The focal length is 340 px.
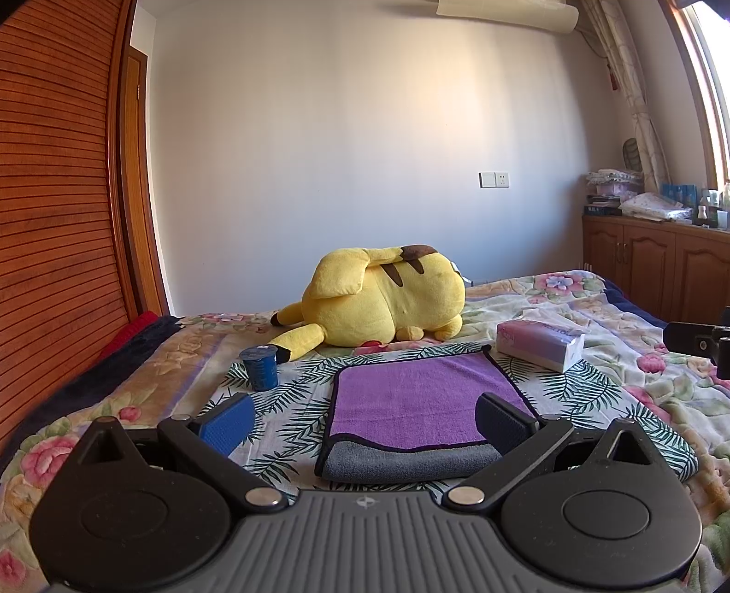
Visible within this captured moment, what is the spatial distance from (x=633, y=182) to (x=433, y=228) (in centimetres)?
119.2

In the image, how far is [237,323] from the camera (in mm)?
962

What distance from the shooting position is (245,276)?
1.799 metres

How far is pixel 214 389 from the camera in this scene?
0.593 meters

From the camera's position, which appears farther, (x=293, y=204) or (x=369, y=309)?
(x=293, y=204)

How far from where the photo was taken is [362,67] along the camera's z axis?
1525 mm

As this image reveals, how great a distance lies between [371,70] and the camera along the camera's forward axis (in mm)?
1530

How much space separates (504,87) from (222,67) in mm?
1570

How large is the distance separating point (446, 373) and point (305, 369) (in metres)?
0.263

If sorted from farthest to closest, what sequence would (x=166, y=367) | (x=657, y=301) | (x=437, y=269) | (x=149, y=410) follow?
(x=657, y=301)
(x=437, y=269)
(x=166, y=367)
(x=149, y=410)

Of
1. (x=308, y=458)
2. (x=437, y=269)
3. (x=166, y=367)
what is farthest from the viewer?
(x=437, y=269)

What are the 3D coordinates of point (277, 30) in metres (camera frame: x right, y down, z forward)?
(-0.491, -1.504, 1.449)

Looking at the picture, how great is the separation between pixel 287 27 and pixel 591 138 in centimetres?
187.1

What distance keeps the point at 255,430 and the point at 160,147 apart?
1.882m

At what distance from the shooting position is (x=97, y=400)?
1.551 ft

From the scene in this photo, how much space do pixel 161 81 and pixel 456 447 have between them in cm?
229.6

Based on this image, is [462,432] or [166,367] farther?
[166,367]

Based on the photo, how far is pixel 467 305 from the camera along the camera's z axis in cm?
96.6

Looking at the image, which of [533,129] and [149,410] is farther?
[533,129]

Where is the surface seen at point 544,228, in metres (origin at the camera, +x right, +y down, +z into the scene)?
(1.013, -0.398, 1.726)

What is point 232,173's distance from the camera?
1.655m

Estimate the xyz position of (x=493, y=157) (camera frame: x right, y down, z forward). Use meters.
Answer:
(0.685, -0.752, 1.644)

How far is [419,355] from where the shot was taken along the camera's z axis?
25.37 inches
